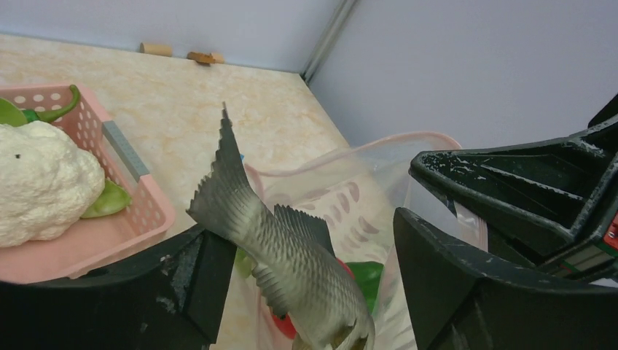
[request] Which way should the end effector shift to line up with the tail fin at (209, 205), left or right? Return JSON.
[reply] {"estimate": "left"}
